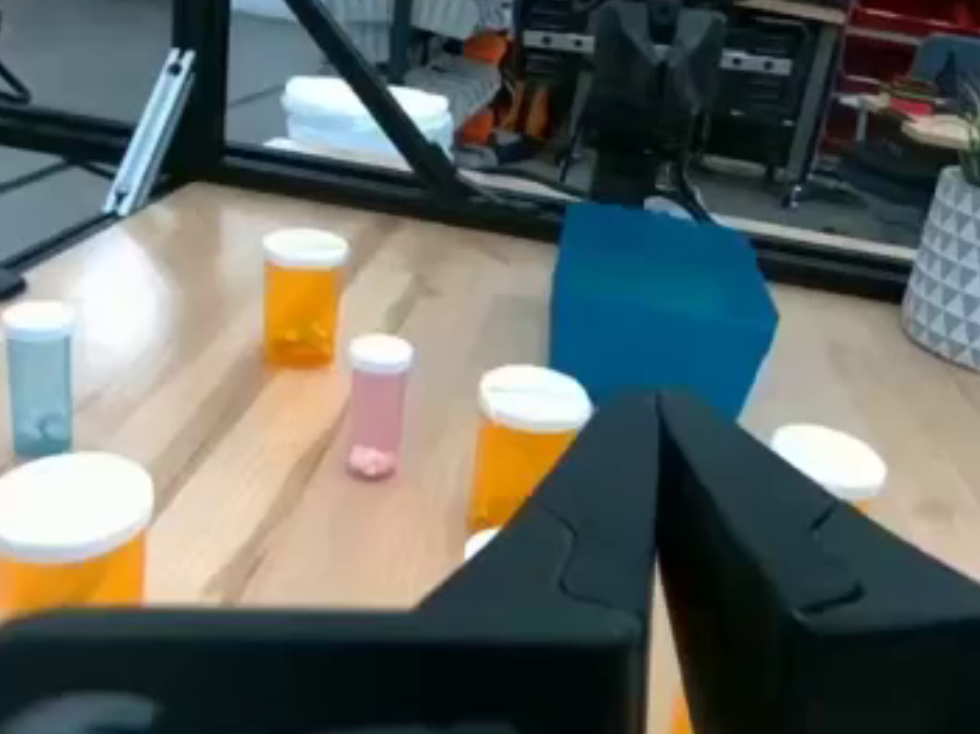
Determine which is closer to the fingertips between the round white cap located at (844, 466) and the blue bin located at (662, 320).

Closest is the round white cap.

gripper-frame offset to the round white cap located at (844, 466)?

Move the gripper 9.8 cm right, 13.9 cm down and 20.3 cm forward.

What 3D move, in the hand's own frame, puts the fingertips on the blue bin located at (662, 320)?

In the end effector's own frame, reaching the blue bin located at (662, 320) takes a move of 4.3 cm right, 14.0 cm down and 34.2 cm forward.

